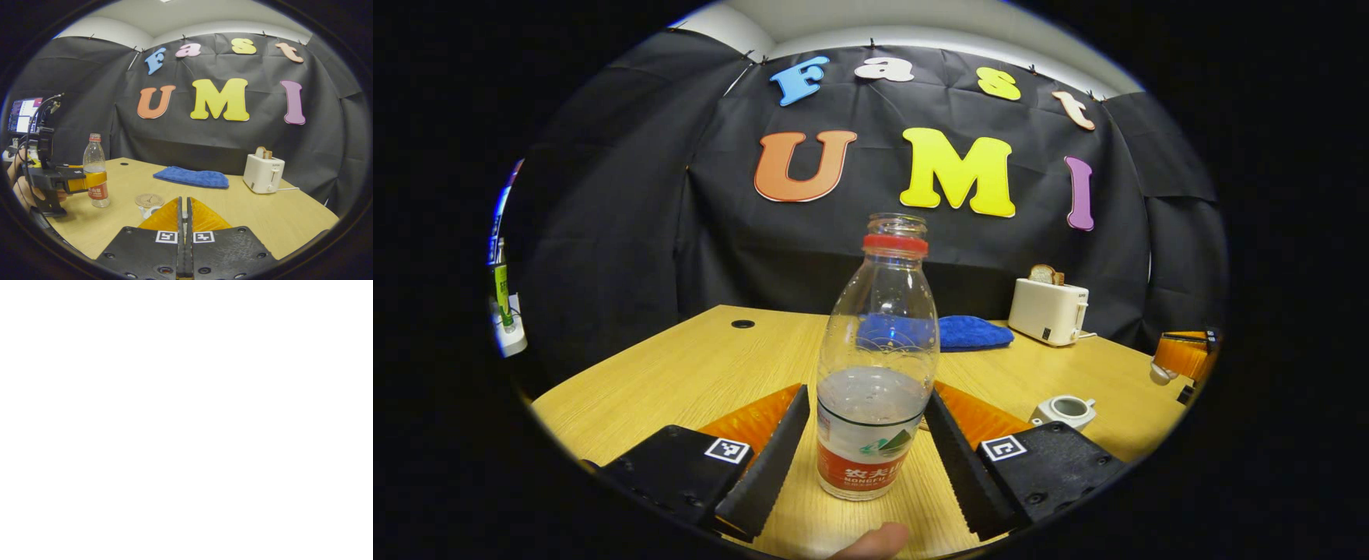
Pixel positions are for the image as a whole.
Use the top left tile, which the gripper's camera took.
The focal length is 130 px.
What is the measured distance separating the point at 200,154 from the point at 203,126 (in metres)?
0.193

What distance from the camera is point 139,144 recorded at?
34.85 inches

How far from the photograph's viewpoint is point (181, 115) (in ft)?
2.620

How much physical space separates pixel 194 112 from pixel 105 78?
2.992 feet

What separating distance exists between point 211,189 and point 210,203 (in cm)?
12.6

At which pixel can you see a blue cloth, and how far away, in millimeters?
[192,177], 565 millimeters

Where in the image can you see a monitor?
(23, 114)

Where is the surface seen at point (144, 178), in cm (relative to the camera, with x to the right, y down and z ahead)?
(-19.9, 20.6, 53.6)

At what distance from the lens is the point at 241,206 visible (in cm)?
33.0

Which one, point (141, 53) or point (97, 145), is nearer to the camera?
point (97, 145)

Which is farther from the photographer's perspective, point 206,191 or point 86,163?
point 206,191

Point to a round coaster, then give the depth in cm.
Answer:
(149, 200), 34.5 cm

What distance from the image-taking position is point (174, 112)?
0.820 metres

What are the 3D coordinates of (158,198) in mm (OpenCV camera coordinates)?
(-92, 221, 366)

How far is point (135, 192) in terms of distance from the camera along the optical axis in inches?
15.20

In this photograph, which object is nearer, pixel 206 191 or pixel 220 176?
pixel 206 191

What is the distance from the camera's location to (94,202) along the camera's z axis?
0.233 m

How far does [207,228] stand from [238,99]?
0.730m

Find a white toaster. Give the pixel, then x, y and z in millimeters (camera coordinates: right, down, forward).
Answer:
(263,174), at (302, 149, 404)

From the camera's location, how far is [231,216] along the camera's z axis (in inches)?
11.01

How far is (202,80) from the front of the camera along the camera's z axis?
753 mm
